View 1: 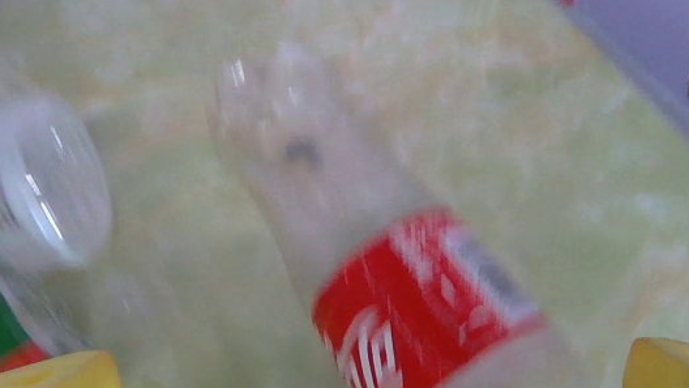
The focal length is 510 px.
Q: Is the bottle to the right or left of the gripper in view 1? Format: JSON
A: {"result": "right"}
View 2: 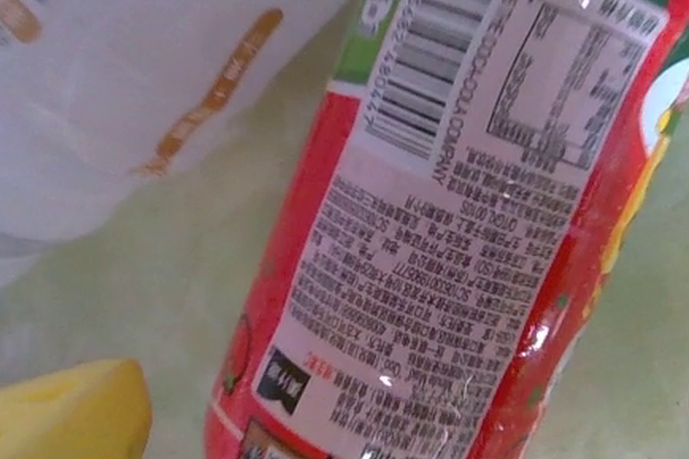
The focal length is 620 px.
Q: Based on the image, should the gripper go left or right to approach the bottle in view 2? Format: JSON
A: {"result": "right"}
